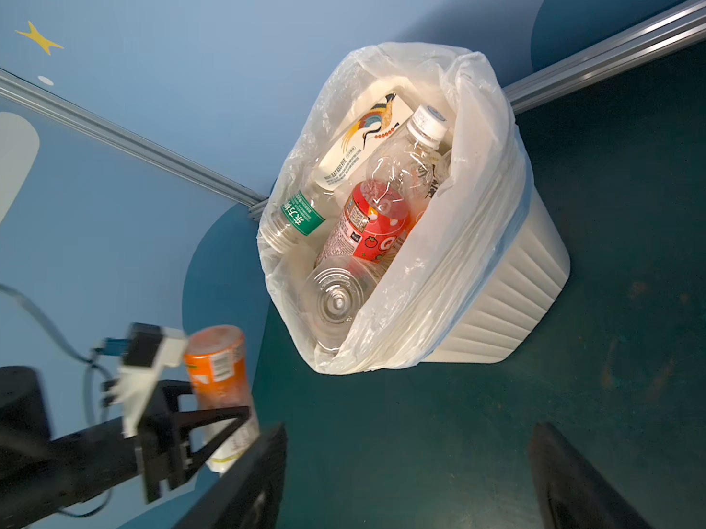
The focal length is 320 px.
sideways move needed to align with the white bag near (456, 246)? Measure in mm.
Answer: 35mm to the right
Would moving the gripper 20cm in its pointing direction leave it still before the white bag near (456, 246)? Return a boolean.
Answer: False
